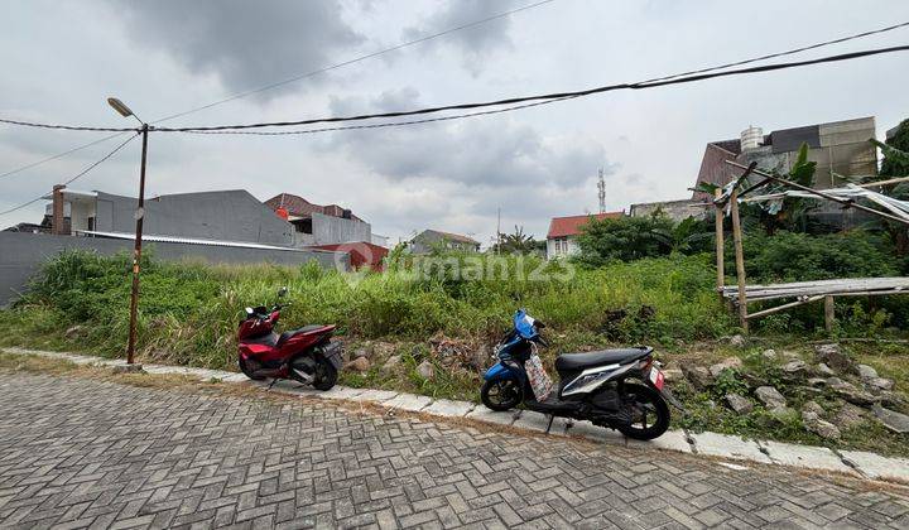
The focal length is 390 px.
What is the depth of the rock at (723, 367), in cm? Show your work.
Endpoints: (709, 371), (741, 360)
Actual size ≈ 36.6 cm
Size in the image = √((741 − 709)² + (371 − 360)²) = 34 px
Distance = focal length × actual size / size in the image = 390 × 36.6 / 34 = 419.8 cm
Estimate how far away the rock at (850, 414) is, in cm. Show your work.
Endpoints: (831, 421), (865, 421)
Actual size ≈ 30.1 cm
Size in the image = 865 − 831 = 34 px
Distance = focal length × actual size / size in the image = 390 × 30.1 / 34 = 345.3 cm
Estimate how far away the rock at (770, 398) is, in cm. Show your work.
Endpoints: (758, 387), (783, 407)
Actual size ≈ 31.3 cm
Size in the image = √((783 − 758)² + (407 − 387)²) = 32 px
Distance = focal length × actual size / size in the image = 390 × 31.3 / 32 = 381.5 cm
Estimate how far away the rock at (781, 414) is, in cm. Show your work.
Endpoints: (769, 414), (796, 414)
Actual size ≈ 24.6 cm
Size in the image = 796 − 769 = 27 px
Distance = focal length × actual size / size in the image = 390 × 24.6 / 27 = 355.3 cm
